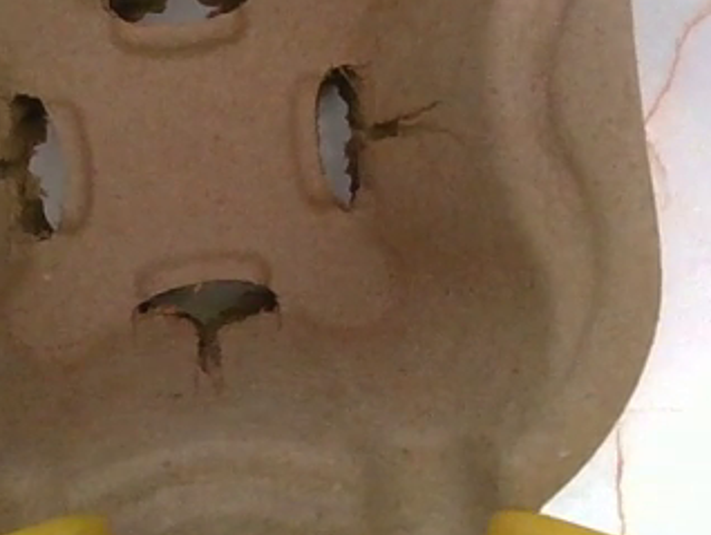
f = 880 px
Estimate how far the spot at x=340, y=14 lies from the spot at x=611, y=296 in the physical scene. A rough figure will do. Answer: 6 cm.
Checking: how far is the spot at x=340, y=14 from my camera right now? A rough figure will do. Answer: 13 cm.
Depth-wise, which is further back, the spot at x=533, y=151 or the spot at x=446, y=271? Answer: The spot at x=446, y=271.
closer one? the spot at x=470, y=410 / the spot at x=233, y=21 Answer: The spot at x=470, y=410.
